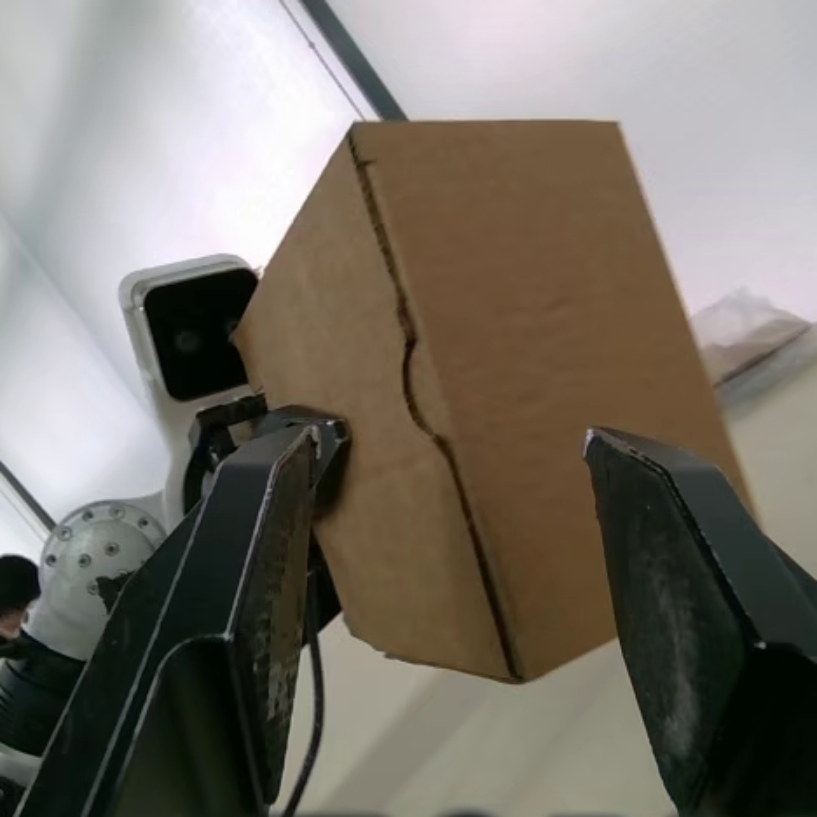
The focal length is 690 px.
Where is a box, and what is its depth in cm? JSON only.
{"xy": [465, 295], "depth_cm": 11.2}
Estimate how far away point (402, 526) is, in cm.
13.0
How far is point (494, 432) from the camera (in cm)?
11.0
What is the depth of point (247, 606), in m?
0.06
